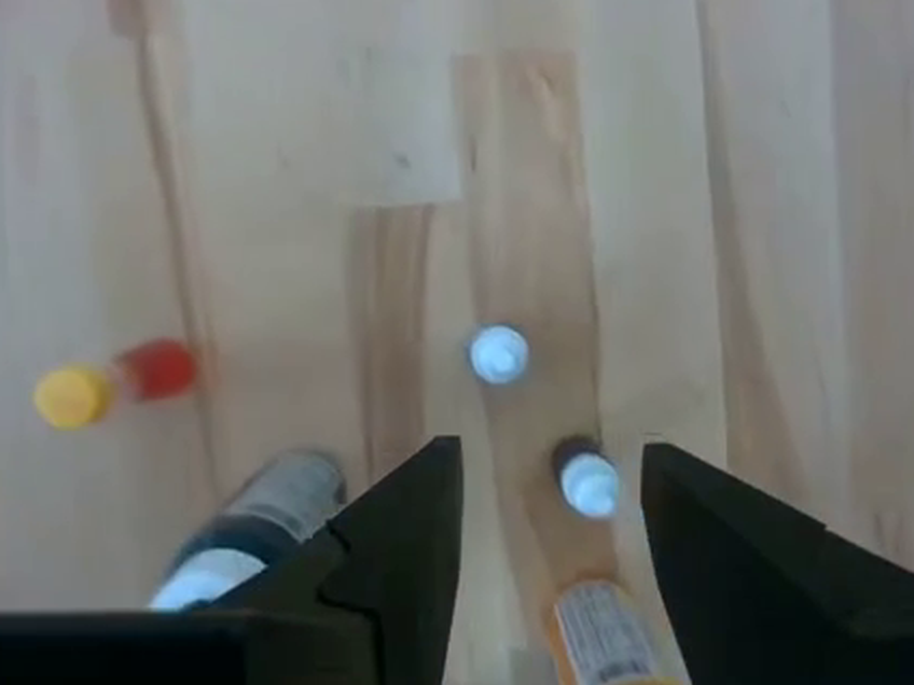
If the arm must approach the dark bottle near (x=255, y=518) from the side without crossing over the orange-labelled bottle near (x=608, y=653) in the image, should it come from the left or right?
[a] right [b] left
b
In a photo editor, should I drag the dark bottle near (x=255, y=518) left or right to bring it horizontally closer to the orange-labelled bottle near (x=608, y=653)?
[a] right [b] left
a
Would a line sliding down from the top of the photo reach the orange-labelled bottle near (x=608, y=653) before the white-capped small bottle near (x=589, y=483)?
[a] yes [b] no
b
